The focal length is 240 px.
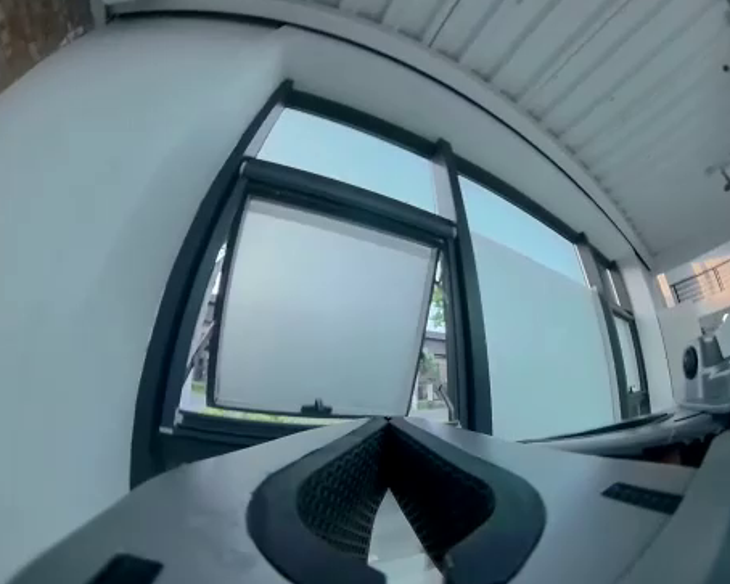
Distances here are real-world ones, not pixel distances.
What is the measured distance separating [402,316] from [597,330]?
1685 millimetres

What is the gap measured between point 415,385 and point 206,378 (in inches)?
32.36

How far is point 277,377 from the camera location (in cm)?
85.9

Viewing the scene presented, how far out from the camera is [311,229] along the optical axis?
2.955 ft

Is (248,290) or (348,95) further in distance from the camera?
(348,95)

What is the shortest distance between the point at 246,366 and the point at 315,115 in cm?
123.6

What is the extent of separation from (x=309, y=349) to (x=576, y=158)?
2.271 m

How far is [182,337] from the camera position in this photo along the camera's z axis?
51.0cm

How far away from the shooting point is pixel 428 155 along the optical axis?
1.294m

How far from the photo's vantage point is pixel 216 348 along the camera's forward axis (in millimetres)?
786

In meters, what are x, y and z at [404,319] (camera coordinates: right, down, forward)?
(0.167, 0.116, 1.013)

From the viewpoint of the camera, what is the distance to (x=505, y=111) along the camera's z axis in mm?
1104

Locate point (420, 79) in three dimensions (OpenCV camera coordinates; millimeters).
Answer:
(262, -1086, 991)

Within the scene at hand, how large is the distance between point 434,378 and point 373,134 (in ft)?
4.169

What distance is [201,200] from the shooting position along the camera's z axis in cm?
61.9

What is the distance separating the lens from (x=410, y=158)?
1.240 m

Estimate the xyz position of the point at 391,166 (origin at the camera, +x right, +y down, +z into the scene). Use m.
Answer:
(0.128, -0.639, 1.153)

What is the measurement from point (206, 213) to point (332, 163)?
2.014 feet

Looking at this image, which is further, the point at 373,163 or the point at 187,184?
the point at 373,163

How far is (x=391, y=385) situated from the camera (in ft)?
3.257

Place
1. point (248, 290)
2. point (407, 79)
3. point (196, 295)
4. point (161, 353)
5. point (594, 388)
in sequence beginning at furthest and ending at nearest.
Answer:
point (594, 388), point (407, 79), point (248, 290), point (196, 295), point (161, 353)

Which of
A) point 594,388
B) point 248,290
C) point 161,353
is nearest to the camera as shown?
point 161,353

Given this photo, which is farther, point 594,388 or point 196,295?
point 594,388
